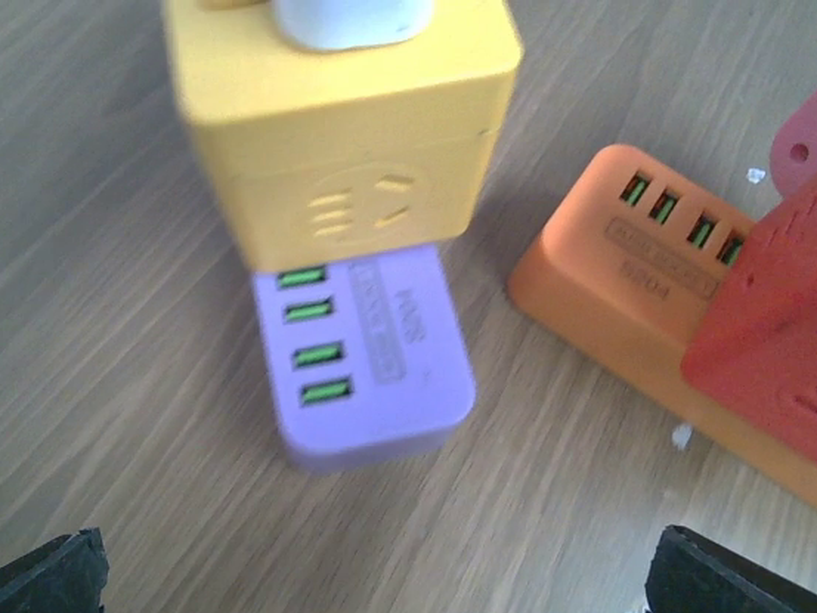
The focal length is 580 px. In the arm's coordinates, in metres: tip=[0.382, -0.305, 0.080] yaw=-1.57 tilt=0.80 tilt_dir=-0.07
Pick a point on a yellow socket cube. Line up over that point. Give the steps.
Yellow socket cube: pixel (337, 155)
Going straight down, the gripper lands at: (359, 570)
Gap right in the picture ≈ -0.007 m
Gap up in the picture ≈ 0.073 m
Picture right, in the arm's axes = (cos(yaw), sin(yaw)) = (cos(-1.57), sin(-1.57)) = (0.001, -1.000)
Picture up, in the arm's axes = (-sin(yaw), cos(yaw)) = (1.000, 0.001)
Move = gap right * picture right + gap up * picture up = -0.007 * (0.001, -1.000) + 0.073 * (1.000, 0.001) = (0.073, 0.007) m
Goal = tip + move = (0.382, -0.305) + (0.073, 0.007) = (0.455, -0.298) m
Distance to move = sqrt(0.073^2 + 0.007^2) = 0.073 m
Lined up before the move (within 0.02 m)? 0.073 >= 0.02, so no
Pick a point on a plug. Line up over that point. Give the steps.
Plug: pixel (370, 375)
Going straight down, the gripper lands at: (359, 570)
Gap right in the picture ≈ 0.002 m
Gap up in the picture ≈ 0.045 m
Picture right, in the arm's axes = (cos(yaw), sin(yaw)) = (cos(-1.57), sin(-1.57)) = (0.001, -1.000)
Picture up, in the arm's axes = (-sin(yaw), cos(yaw)) = (1.000, 0.001)
Move = gap right * picture right + gap up * picture up = 0.002 * (0.001, -1.000) + 0.045 * (1.000, 0.001) = (0.045, -0.002) m
Goal = tip + move = (0.382, -0.305) + (0.045, -0.002) = (0.427, -0.307) m
Distance to move = sqrt(0.045^2 + (-0.002)^2) = 0.045 m
Lined up before the move (within 0.02 m)? 0.045 >= 0.02, so no
